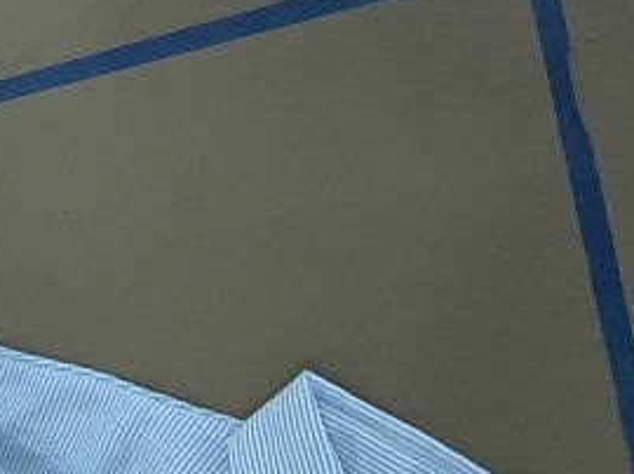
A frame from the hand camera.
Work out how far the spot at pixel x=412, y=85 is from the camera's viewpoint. ~41.0 cm.
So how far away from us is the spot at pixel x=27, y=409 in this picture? ~46.0 cm.
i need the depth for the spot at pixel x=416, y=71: ~41.0 cm.
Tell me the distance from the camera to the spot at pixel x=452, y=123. ~40.7 cm.
